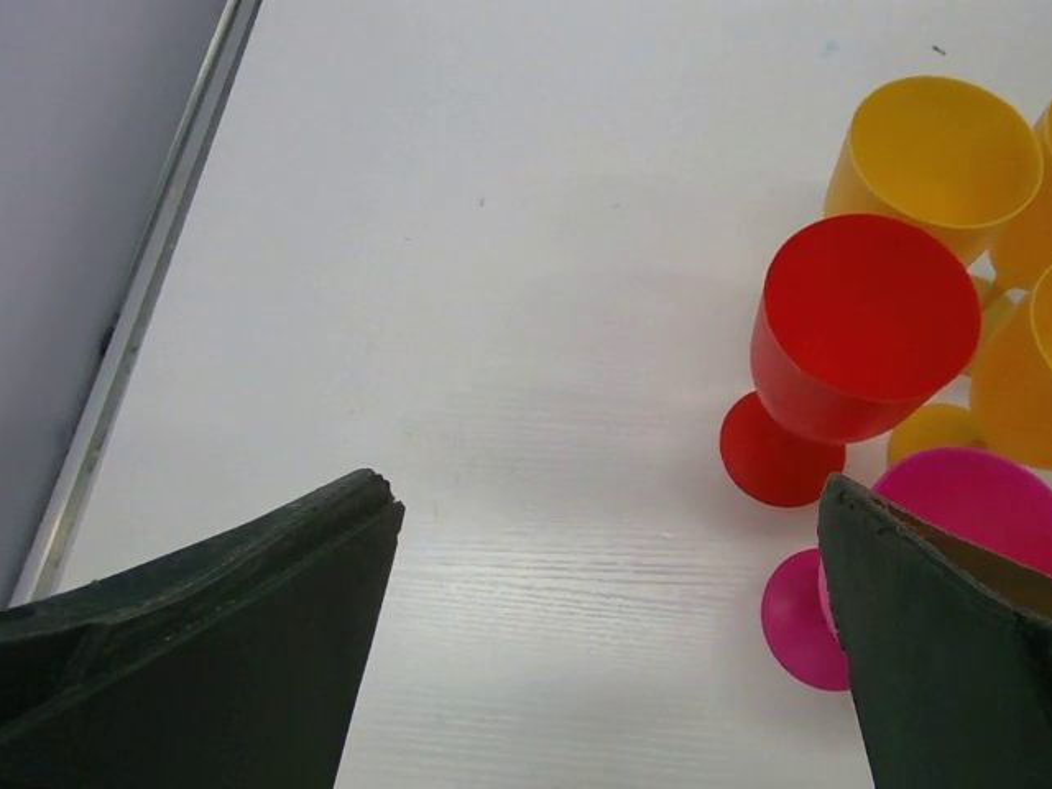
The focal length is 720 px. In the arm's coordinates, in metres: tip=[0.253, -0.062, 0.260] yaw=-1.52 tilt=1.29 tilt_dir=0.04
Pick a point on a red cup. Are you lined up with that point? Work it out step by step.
Red cup: at (865, 332)
Going straight down, the gripper lands at: (609, 616)
Offset right in the picture ≈ 0.106 m
Offset up in the picture ≈ 0.103 m
Picture right, in the arm's axes = (cos(yaw), sin(yaw)) = (cos(-1.52), sin(-1.52)) = (0.051, -0.999)
Picture up, in the arm's axes = (-sin(yaw), cos(yaw)) = (0.999, 0.051)
Move = offset right * picture right + offset up * picture up = 0.106 * (0.051, -0.999) + 0.103 * (0.999, 0.051) = (0.108, -0.101) m
Goal = tip + move = (0.253, -0.062) + (0.108, -0.101) = (0.361, -0.163) m
Distance to move = sqrt(0.108^2 + (-0.101)^2) = 0.148 m
Lined up (within 0.02 m)? 0.148 >= 0.02, so no
